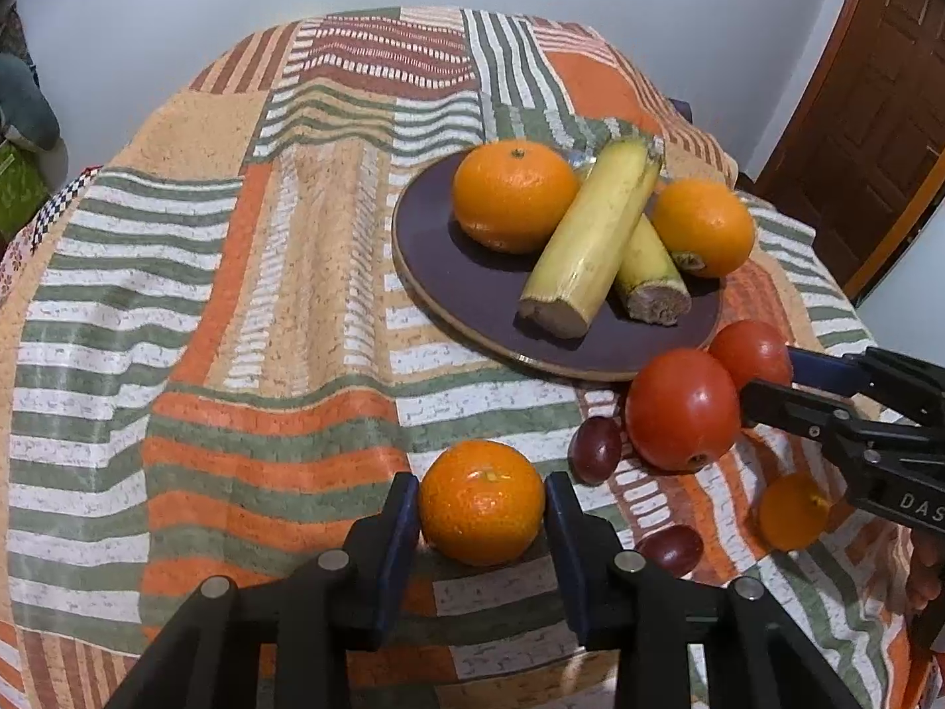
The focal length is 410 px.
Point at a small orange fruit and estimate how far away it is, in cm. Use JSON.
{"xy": [481, 492], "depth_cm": 10.2}
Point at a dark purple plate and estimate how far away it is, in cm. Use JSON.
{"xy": [466, 283], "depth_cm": 19.3}
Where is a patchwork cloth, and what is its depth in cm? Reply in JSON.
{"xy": [209, 373], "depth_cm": 15.1}
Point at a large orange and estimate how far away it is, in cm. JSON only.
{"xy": [702, 223], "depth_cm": 18.4}
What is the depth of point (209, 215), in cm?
20.4
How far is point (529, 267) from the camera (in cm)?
21.2
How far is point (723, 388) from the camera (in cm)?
13.5
